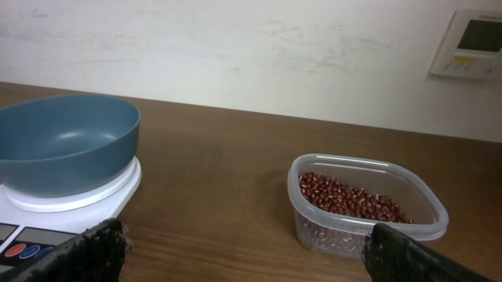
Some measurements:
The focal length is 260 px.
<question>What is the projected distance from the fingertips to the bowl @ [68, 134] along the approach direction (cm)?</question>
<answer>26.0 cm</answer>
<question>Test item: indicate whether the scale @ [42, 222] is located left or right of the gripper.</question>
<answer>Left</answer>
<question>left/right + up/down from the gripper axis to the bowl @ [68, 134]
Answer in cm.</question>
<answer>26.1 cm left, 7.1 cm down</answer>
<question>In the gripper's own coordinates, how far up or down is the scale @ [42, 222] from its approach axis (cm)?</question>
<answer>11.8 cm down</answer>
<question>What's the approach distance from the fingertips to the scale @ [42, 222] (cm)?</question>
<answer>13.4 cm</answer>
